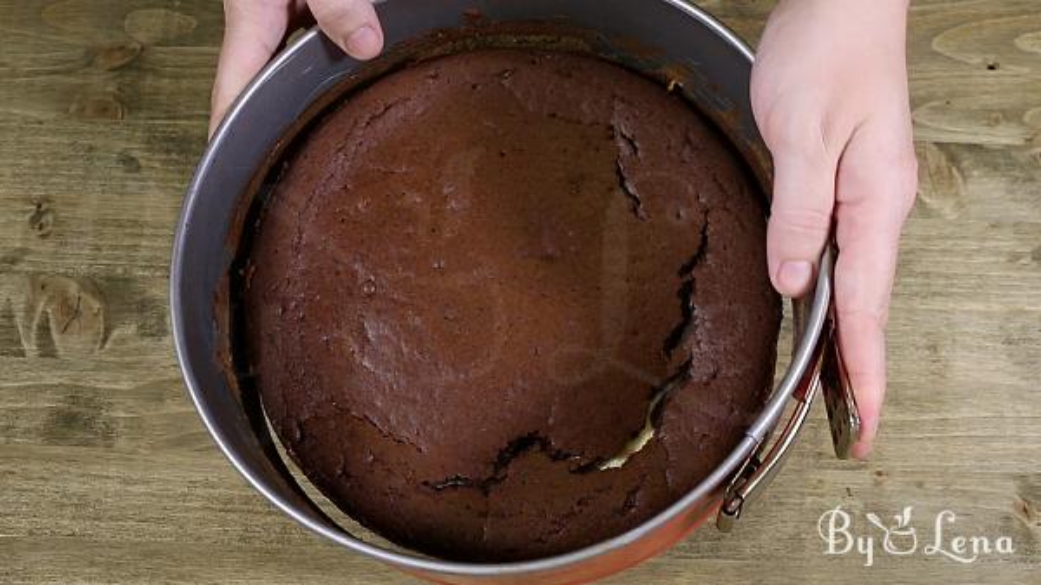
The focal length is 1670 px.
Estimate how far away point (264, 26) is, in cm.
73.4
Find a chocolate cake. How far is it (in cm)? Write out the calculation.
Pixel: (509, 301)
Edge pixels: (248, 363), (764, 238)
Apparent size = sqrt((764 - 248)^2 + (363 - 238)^2) = 531 px
Physical size ≈ 22.0 cm
Distance from the camera = focal length * physical size / apparent size = 1670 * 22.0 / 531 = 69.2 cm
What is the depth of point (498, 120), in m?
0.72
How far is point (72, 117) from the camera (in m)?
0.84
